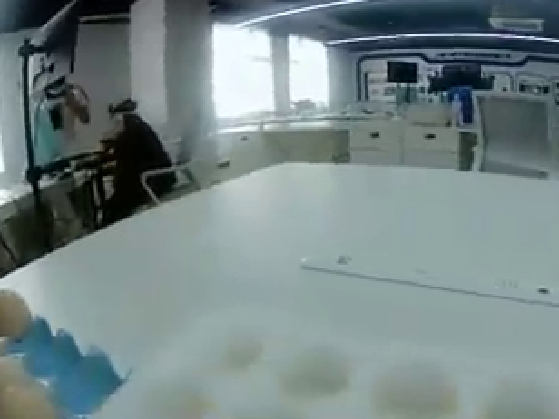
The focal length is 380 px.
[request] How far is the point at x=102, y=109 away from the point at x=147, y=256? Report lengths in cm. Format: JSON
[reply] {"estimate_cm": 465.9}
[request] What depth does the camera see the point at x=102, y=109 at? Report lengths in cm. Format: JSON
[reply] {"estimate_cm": 440.0}
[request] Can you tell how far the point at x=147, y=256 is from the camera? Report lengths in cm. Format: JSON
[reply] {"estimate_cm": 47.9}
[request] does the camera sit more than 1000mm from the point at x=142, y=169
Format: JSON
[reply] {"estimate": true}
